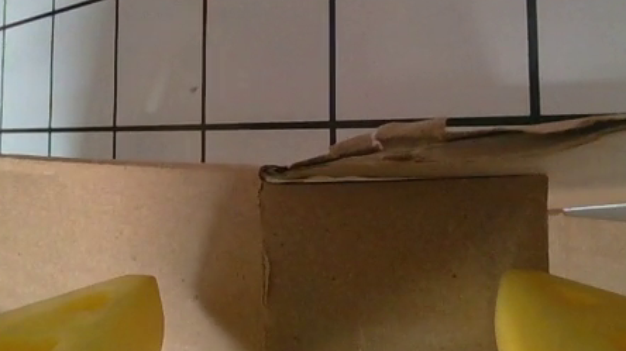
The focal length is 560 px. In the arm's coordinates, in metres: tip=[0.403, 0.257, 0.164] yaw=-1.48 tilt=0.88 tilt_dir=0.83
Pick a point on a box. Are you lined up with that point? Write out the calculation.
Box: pixel (332, 281)
Where the gripper would land if it went straight down: (329, 303)
Offset right in the image ≈ 0.004 m
Offset up in the image ≈ 0.005 m
Image right, in the arm's axes = (cos(yaw), sin(yaw)) = (cos(-1.48), sin(-1.48)) = (0.091, -0.996)
Image up, in the arm's axes = (-sin(yaw), cos(yaw)) = (0.996, 0.091)
Move = offset right · image right + offset up · image up = 0.004 · (0.091, -0.996) + 0.005 · (0.996, 0.091) = (0.005, -0.004) m
Target = tip + move = (0.403, 0.257) + (0.005, -0.004) = (0.408, 0.253) m
Length of the move = √(0.005² + (-0.004)²) = 0.006 m
Lined up (within 0.02 m)? 0.006 < 0.02, so yes
